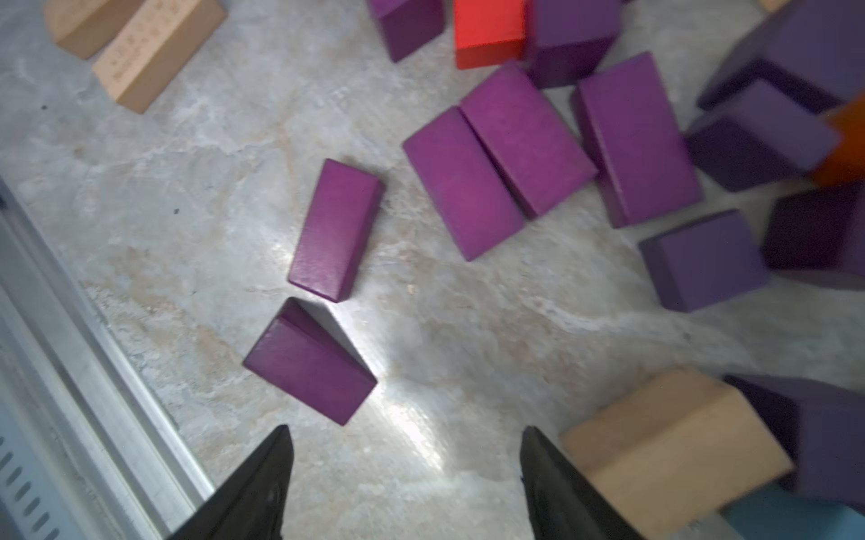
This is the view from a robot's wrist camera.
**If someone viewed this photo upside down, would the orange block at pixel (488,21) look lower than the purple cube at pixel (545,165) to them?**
yes

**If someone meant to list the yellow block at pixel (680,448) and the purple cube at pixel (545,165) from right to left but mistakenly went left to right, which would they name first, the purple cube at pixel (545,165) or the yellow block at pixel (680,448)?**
the purple cube

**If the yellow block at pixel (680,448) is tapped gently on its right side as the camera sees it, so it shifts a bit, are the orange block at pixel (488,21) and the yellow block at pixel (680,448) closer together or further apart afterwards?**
closer together

